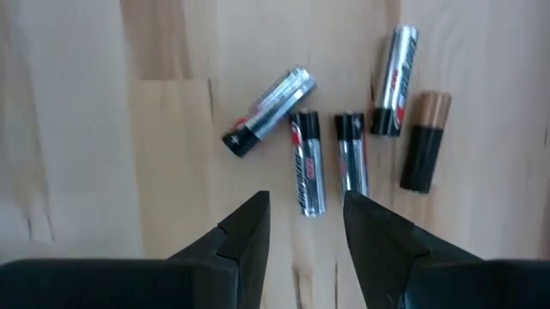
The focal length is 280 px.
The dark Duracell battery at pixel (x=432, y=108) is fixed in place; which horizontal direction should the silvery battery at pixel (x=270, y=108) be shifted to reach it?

right

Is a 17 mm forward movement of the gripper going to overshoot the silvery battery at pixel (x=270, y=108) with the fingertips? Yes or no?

no

